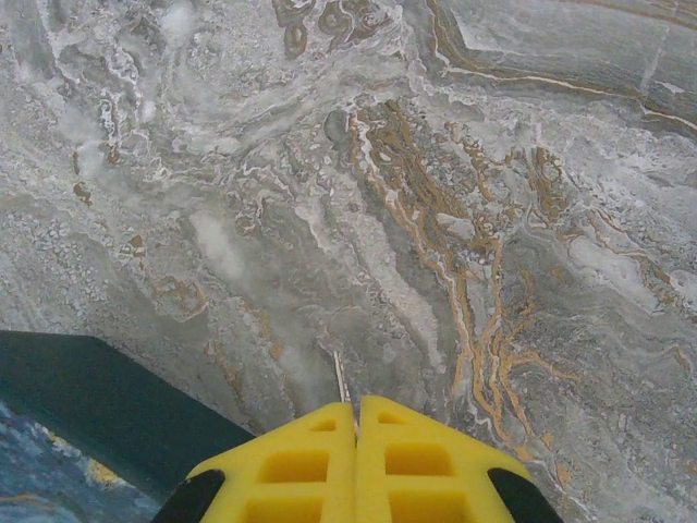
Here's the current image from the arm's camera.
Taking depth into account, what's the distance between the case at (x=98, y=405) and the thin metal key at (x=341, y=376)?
3.2 inches

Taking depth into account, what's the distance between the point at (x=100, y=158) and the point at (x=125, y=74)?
1.6 inches

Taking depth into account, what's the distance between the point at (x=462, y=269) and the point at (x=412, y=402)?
2.2 inches

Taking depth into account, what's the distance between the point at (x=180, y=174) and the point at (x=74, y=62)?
3.1 inches

